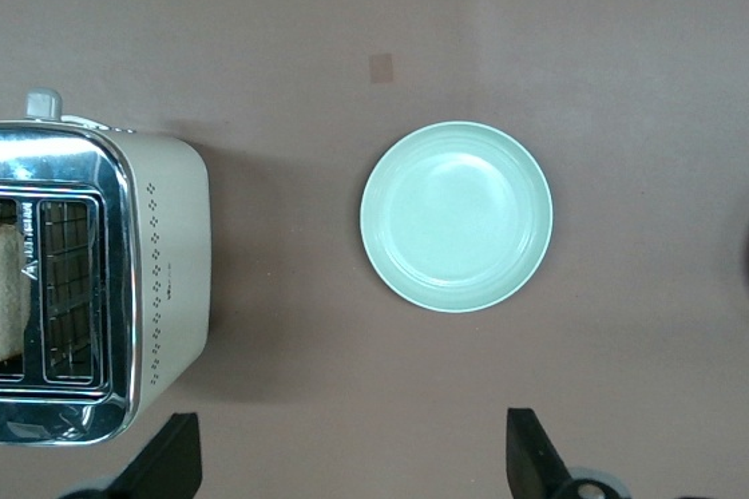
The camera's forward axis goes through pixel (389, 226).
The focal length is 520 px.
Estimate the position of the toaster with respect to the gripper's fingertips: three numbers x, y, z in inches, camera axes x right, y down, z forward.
(-7.6, -3.1, 8.3)
